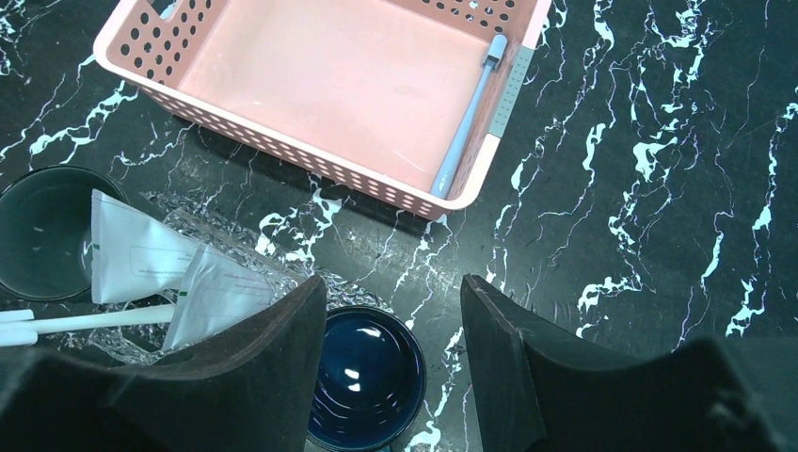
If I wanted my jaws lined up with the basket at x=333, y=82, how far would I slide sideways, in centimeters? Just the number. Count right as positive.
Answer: -5.1
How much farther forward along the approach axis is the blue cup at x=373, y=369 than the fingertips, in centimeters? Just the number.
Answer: 4.3
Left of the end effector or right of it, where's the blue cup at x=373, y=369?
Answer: left
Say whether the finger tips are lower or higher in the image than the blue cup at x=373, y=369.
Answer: higher
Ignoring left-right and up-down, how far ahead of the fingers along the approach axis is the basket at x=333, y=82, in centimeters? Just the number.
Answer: 27.0
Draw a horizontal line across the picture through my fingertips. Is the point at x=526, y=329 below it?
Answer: yes
